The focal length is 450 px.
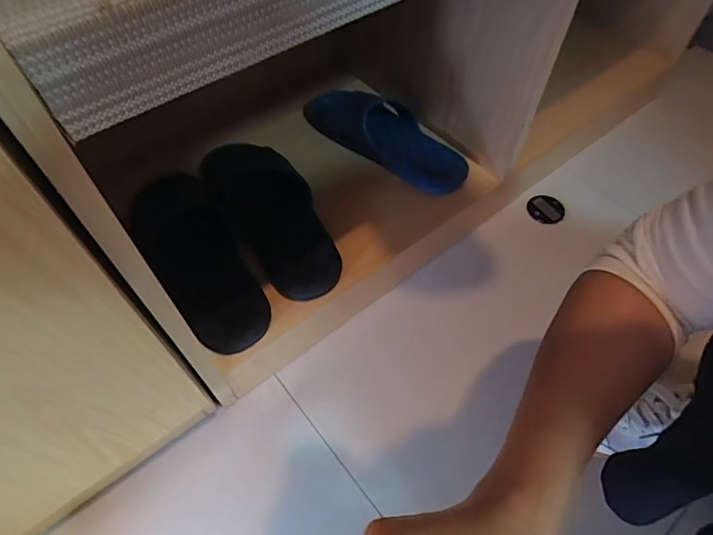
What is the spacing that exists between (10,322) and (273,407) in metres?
0.340

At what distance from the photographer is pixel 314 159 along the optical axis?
2.114ft

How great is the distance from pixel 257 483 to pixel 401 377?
21.1cm

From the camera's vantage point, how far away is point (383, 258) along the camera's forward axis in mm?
595

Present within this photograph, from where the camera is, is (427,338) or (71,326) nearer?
(71,326)

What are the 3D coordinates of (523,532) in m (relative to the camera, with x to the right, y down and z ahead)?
(0.080, 0.127, 0.215)

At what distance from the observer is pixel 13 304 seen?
25.2 centimetres

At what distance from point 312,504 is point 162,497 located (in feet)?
0.545

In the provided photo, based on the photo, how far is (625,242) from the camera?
30.7 cm

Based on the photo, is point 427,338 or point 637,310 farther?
point 427,338

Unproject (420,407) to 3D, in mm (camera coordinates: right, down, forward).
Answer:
(80, 174, 560)

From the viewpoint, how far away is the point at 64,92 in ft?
0.679

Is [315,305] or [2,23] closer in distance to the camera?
[2,23]

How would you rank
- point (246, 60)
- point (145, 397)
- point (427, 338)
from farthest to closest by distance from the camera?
1. point (427, 338)
2. point (145, 397)
3. point (246, 60)

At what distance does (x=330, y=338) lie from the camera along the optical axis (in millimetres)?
608

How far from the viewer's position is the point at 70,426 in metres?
0.362

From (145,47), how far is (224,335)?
34.3 cm

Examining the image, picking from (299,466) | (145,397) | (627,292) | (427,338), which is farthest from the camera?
(427,338)

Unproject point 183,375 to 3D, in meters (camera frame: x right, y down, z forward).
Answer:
(-0.160, 0.100, 0.416)

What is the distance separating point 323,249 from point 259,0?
0.348 metres

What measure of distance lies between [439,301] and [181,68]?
0.494m

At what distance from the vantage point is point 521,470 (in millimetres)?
233

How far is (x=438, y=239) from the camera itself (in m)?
0.658
